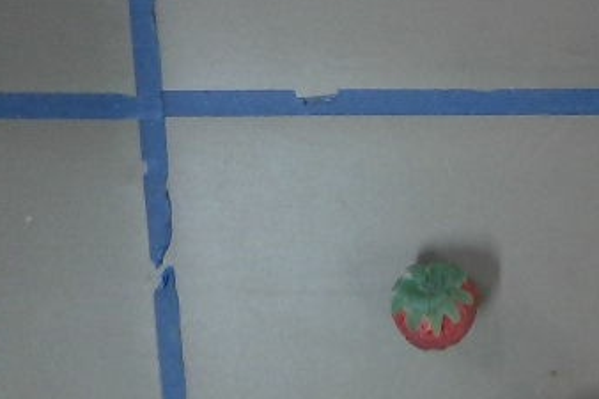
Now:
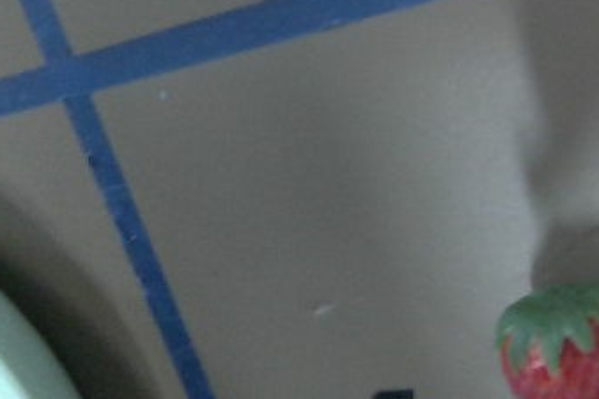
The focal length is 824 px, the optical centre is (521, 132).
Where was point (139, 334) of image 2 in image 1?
out of view
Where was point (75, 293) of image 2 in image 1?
out of view
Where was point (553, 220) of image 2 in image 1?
out of view
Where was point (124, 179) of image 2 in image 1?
out of view
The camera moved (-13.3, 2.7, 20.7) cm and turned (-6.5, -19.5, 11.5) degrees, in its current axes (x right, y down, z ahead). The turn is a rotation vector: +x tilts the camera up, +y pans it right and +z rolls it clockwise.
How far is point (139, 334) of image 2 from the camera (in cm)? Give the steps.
In image 1: out of view, so can't triangulate
Depth by eye ≈ 23.1 cm
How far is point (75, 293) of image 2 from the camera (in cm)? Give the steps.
In image 1: out of view, so can't triangulate
Depth by eye ≈ 23.2 cm
